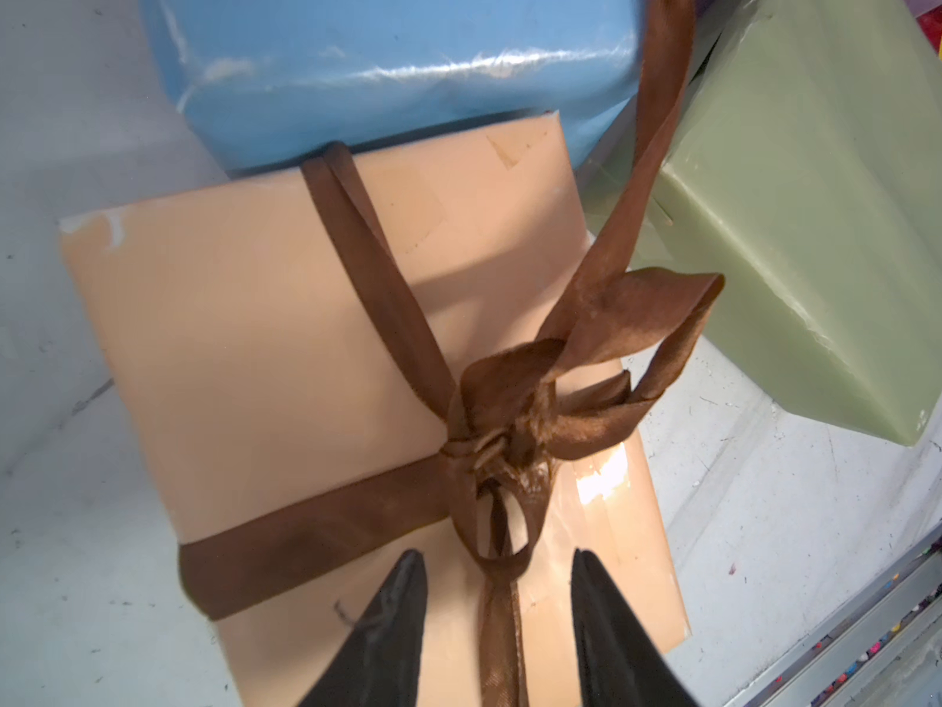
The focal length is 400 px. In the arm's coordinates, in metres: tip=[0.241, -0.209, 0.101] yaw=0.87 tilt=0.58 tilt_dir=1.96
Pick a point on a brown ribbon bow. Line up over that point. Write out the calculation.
Brown ribbon bow: at (518, 423)
Going straight down, the gripper lands at: (500, 562)
Error right in the image: about 0.001 m
Error up in the image: about 0.034 m
Image right, in the arm's axes = (cos(yaw), sin(yaw)) = (cos(0.87), sin(0.87)) = (0.645, 0.764)
Image up, in the arm's axes = (-sin(yaw), cos(yaw)) = (-0.764, 0.645)
Move = error right * image right + error up * image up = 0.001 * (0.645, 0.764) + 0.034 * (-0.764, 0.645) = (-0.025, 0.023) m
Goal = tip + move = (0.241, -0.209) + (-0.025, 0.023) = (0.216, -0.186) m
Distance to move = sqrt((-0.025)^2 + 0.023^2) = 0.034 m
Lined up to begin with (within 0.02 m)? 0.034 >= 0.02, so no
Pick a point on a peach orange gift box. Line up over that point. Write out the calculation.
Peach orange gift box: at (267, 342)
Going straight down, the gripper lands at: (500, 562)
Error right in the image: about -0.056 m
Error up in the image: about 0.052 m
Image right, in the arm's axes = (cos(yaw), sin(yaw)) = (cos(0.87), sin(0.87)) = (0.645, 0.764)
Image up, in the arm's axes = (-sin(yaw), cos(yaw)) = (-0.764, 0.645)
Move = error right * image right + error up * image up = -0.056 * (0.645, 0.764) + 0.052 * (-0.764, 0.645) = (-0.076, -0.009) m
Goal = tip + move = (0.241, -0.209) + (-0.076, -0.009) = (0.165, -0.218) m
Distance to move = sqrt((-0.076)^2 + (-0.009)^2) = 0.077 m
Lined up to begin with (within 0.02 m)? 0.077 >= 0.02, so no
